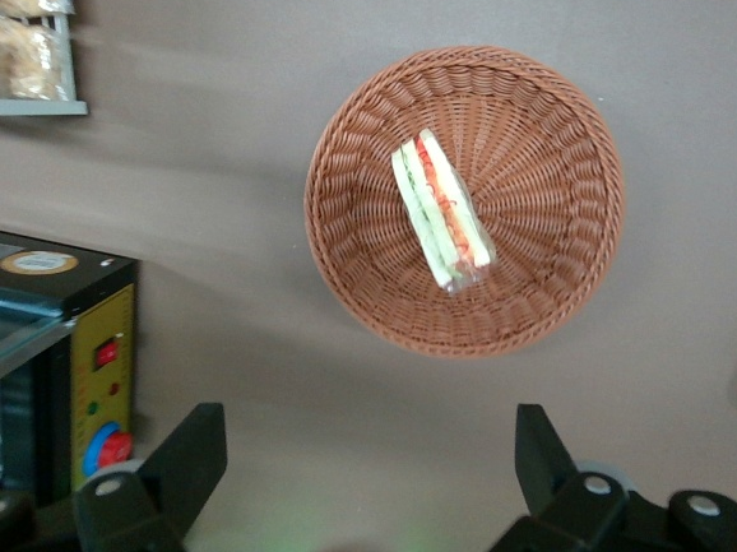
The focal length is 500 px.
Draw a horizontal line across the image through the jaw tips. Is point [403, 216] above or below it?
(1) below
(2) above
(2)
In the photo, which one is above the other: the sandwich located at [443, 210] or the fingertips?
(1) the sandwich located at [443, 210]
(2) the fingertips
(1)
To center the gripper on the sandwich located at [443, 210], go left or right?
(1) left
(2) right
(2)
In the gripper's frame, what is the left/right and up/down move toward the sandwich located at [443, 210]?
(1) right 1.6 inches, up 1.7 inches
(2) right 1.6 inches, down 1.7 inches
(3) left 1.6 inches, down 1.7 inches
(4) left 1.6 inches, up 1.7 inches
(1)
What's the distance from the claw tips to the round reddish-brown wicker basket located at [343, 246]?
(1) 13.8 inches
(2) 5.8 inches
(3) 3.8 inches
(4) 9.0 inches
(1)
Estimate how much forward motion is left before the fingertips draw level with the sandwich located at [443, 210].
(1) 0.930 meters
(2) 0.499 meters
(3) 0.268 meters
(3)
